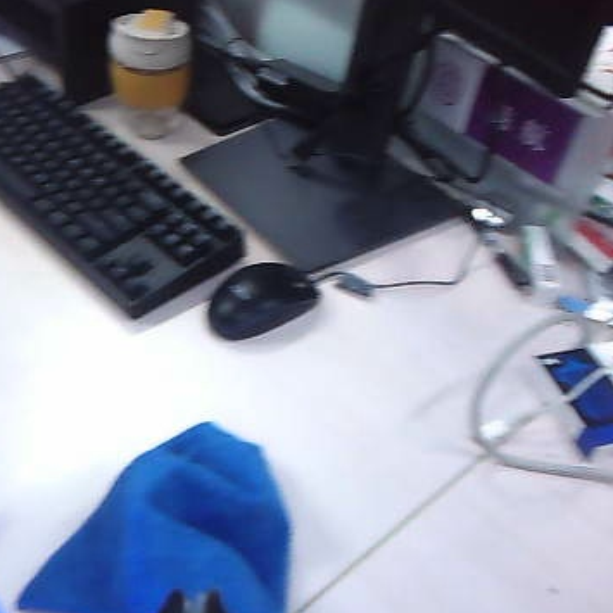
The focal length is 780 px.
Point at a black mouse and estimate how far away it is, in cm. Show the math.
Pixel: (268, 294)
Opposite edges: (244, 268), (273, 327)
Size in pixels = √((273 − 244)² + (327 − 268)²) = 66 px
Real size ≈ 5.9 cm
Distance from the camera = focal length × real size / size in pixels = 780 × 5.9 / 66 = 69.7 cm
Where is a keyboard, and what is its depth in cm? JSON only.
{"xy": [135, 230], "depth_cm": 72.5}
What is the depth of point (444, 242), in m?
0.808
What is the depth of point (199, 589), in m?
0.440
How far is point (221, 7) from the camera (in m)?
1.045
